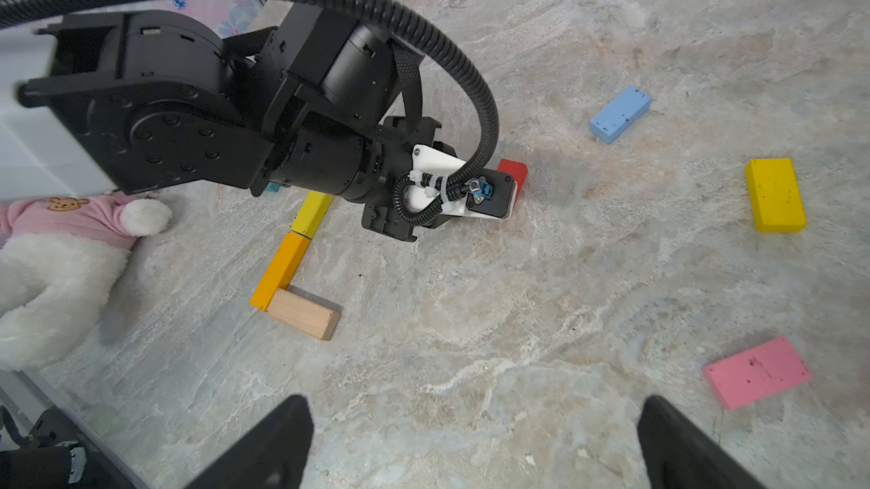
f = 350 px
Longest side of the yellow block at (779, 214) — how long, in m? 0.064
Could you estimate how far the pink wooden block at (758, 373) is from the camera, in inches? 10.2
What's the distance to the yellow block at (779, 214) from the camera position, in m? 0.297
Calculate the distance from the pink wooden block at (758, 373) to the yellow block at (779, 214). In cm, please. 12.6
